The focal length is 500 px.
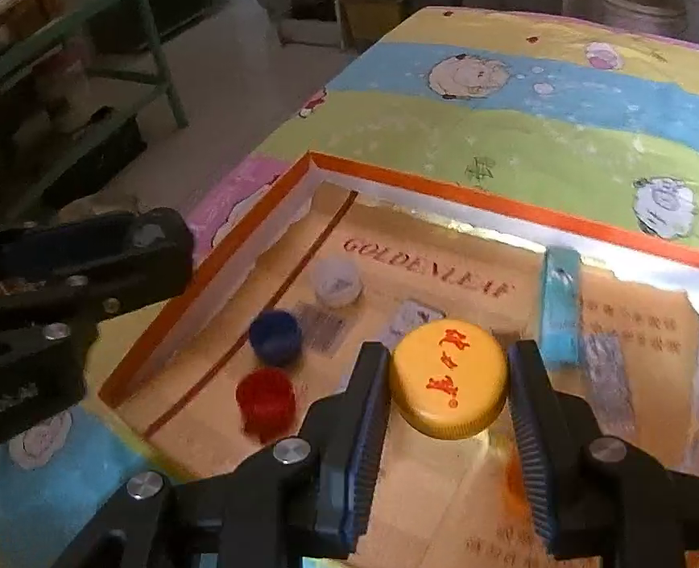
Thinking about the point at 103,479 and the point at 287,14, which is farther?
the point at 287,14

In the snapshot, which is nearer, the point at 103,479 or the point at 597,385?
the point at 597,385

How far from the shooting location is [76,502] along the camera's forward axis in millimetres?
244

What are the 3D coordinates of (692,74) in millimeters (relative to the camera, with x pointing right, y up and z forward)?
(379, 233, 420)

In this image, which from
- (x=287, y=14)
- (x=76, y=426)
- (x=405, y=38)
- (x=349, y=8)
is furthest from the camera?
(x=287, y=14)

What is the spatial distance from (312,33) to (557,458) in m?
2.024

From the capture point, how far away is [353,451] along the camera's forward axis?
84mm

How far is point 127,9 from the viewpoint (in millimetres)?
2091

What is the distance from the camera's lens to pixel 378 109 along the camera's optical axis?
450 millimetres

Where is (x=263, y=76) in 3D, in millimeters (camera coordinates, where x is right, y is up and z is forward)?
(-354, 774, 1757)

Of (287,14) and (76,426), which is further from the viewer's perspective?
(287,14)

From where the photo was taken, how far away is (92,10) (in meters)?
1.120

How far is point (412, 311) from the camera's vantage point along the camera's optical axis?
27.4 cm

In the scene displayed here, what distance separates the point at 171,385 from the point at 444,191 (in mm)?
211

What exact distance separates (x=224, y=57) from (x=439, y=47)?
1722 mm

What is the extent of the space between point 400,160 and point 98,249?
271 millimetres

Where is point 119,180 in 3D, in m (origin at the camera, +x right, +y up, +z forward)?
(-0.754, 0.302, 1.448)

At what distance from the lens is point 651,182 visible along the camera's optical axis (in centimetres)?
32.4

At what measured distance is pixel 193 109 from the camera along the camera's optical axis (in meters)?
1.675

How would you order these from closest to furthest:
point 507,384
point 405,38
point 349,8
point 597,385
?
1. point 507,384
2. point 597,385
3. point 405,38
4. point 349,8

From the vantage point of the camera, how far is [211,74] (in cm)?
186.0

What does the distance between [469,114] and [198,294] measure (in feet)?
0.936

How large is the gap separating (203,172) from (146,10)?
547mm
